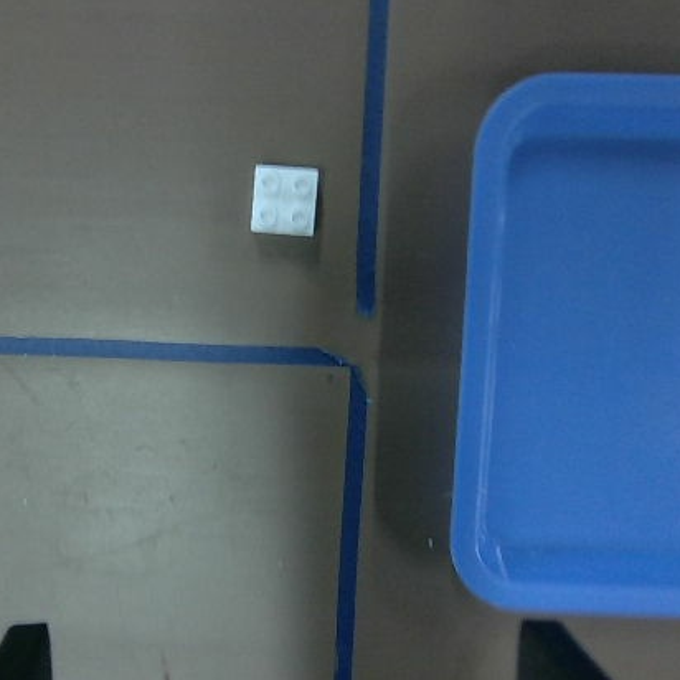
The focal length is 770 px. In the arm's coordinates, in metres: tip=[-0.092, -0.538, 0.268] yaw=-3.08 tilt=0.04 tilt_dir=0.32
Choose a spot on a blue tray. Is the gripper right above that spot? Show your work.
Blue tray: at (604, 448)
Spot straight below the gripper: (273, 400)
Offset right in the image ≈ 0.180 m
Offset up in the image ≈ -0.029 m
Image right, in the arm's axes = (cos(yaw), sin(yaw)) = (cos(-3.08), sin(-3.08)) = (-0.998, -0.062)
Image up, in the arm's axes = (-sin(yaw), cos(yaw)) = (0.062, -0.998)
Move = offset right * image right + offset up * image up = 0.180 * (-0.998, -0.062) + (-0.029) * (0.062, -0.998) = (-0.181, 0.018) m
New position = tip + move = (-0.092, -0.538) + (-0.181, 0.018) = (-0.273, -0.520) m
Length of the move = sqrt((-0.181)^2 + 0.018^2) = 0.182 m
Lined up (within 0.02 m)? 0.182 >= 0.02, so no
